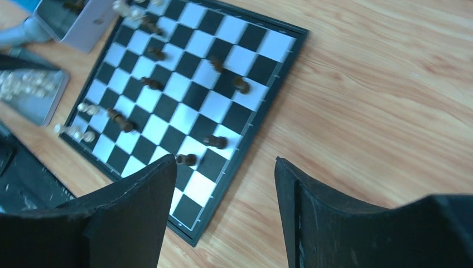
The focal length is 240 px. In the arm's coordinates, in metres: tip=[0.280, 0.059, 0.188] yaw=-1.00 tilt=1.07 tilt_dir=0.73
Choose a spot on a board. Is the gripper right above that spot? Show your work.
Board: pixel (197, 108)
Spot straight below the gripper: (268, 168)
Offset right in the image ≈ -0.094 m
Offset up in the image ≈ 0.083 m
Image right, in the arm's axes = (cos(yaw), sin(yaw)) = (cos(-1.00), sin(-1.00)) = (0.540, -0.841)
Image up, in the arm's axes = (-sin(yaw), cos(yaw)) = (0.841, 0.540)
Move = offset right × image right + offset up × image up = -0.094 × (0.540, -0.841) + 0.083 × (0.841, 0.540) = (0.019, 0.124) m
New position = tip + move = (0.280, 0.059) + (0.019, 0.124) = (0.299, 0.183) m
Distance to move = √(0.019² + 0.124²) = 0.125 m
Lined up (within 0.02 m)? 0.125 ≥ 0.02, so no
